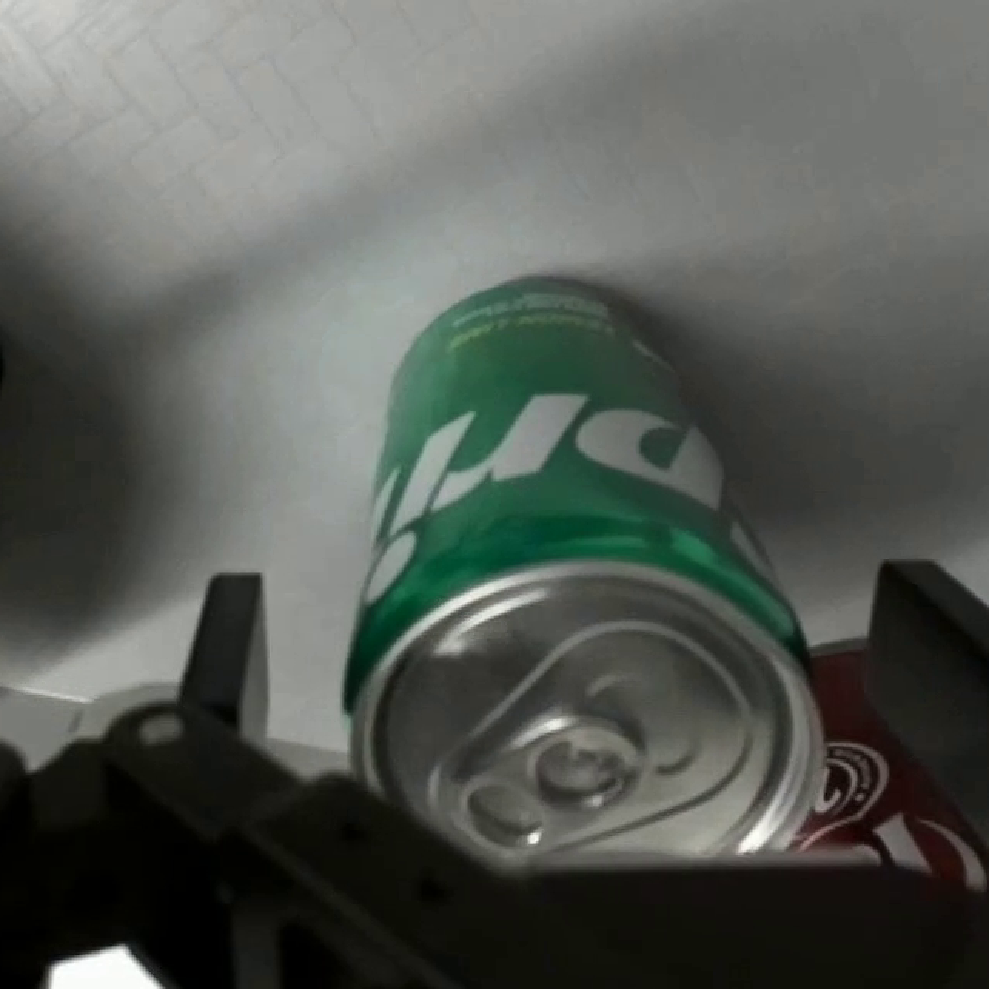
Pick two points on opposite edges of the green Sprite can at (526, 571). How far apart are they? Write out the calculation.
Real span ≈ 4.7 cm
Edge pixels: (367, 579), (764, 560)
Span in pixels = √((764 − 367)² + (579 − 560)²) = 397 px
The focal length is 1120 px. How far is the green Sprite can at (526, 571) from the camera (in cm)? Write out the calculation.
Depth = focal length × real span / span in pixels = 1120 × 4.7 / 397 = 13.3 cm
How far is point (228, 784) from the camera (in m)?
0.104
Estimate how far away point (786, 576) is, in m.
0.235
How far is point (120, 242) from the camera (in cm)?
21.4
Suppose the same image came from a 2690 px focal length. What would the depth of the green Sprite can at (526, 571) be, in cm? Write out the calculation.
Depth = focal length × real span / span in pixels = 2690 × 4.7 / 397 = 31.8 cm
